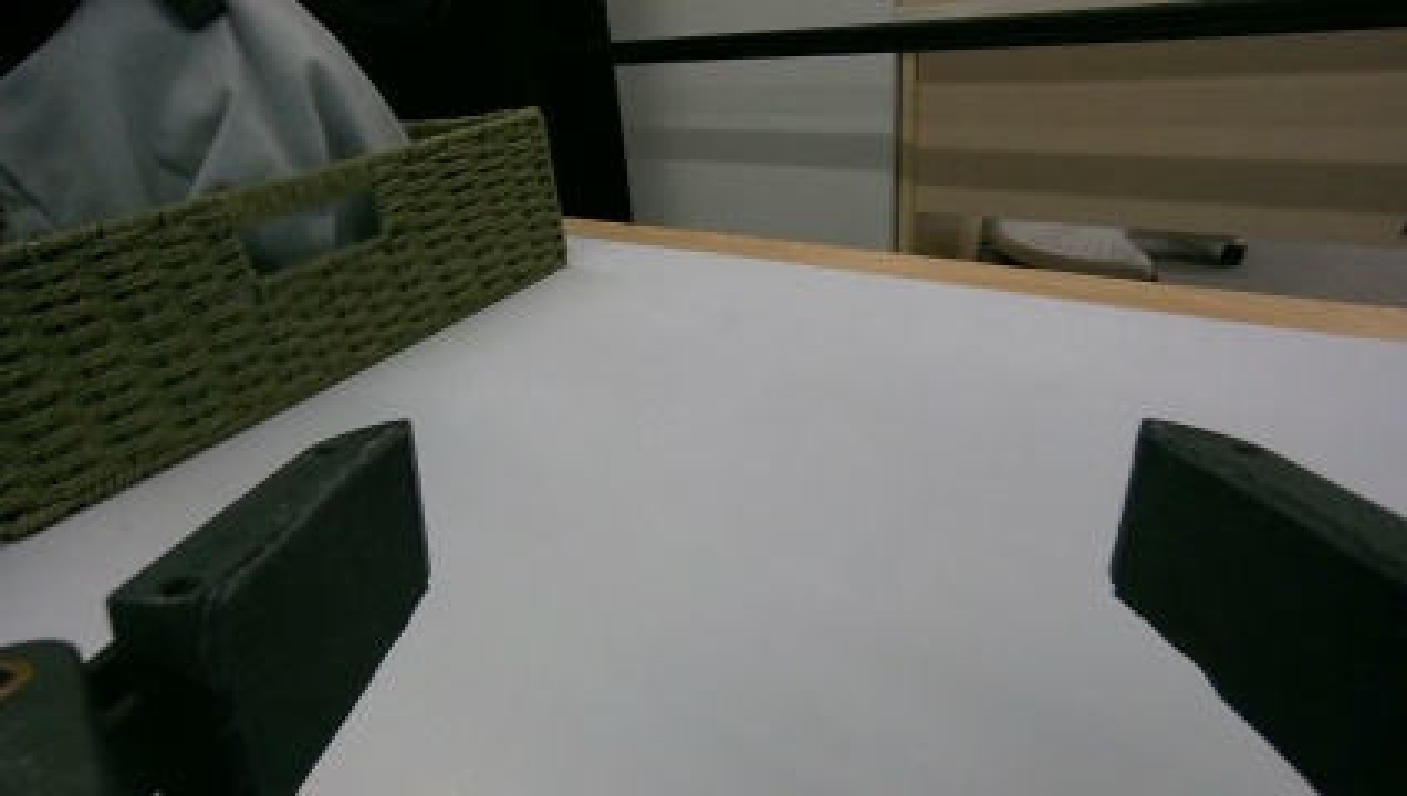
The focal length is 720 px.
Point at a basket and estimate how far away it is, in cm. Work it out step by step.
Position in the image: (164, 339)
Opposite edges: (205, 196), (303, 396)
Apparent size = sqrt((303 - 205)**2 + (396 - 196)**2) = 223 px
Real size ~ 11.6 cm
Depth = focal length * real size / apparent size = 720 * 11.6 / 223 = 37.5 cm
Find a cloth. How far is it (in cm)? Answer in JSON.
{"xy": [157, 114], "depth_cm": 36.5}
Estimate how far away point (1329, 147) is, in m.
1.115
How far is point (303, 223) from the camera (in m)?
0.407
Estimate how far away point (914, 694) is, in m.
0.209
